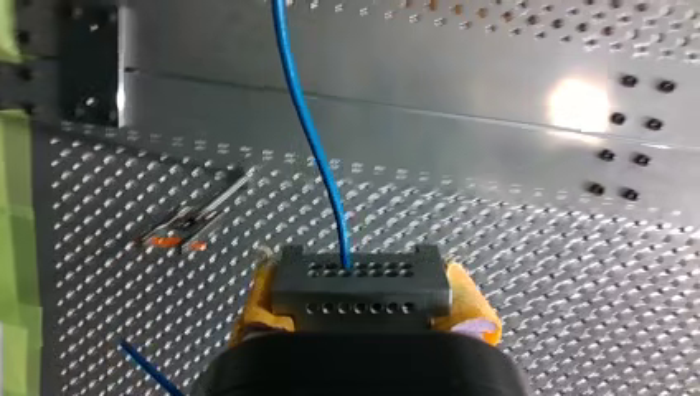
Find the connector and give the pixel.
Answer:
[362,289]

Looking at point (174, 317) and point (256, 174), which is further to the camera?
point (174, 317)

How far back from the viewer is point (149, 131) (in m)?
0.44

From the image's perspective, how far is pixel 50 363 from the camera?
517 mm

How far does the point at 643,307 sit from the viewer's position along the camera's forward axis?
1.509ft

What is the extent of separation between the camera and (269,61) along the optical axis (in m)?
0.41

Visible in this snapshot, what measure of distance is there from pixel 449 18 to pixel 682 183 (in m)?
0.24

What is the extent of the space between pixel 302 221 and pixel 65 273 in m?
0.24

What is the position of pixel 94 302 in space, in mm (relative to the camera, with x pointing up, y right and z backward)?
(-90, -254, -492)

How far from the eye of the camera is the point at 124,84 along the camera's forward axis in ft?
1.40

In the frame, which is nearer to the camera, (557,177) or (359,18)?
(359,18)

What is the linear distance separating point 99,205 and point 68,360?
0.585ft

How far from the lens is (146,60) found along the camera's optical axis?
0.42 m

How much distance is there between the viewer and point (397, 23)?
15.70 inches

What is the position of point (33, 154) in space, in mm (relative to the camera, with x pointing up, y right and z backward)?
(52, -288, -451)

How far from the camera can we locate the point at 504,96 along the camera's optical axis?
41.1cm

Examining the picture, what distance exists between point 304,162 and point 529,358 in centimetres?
28.6

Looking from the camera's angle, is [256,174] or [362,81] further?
[256,174]
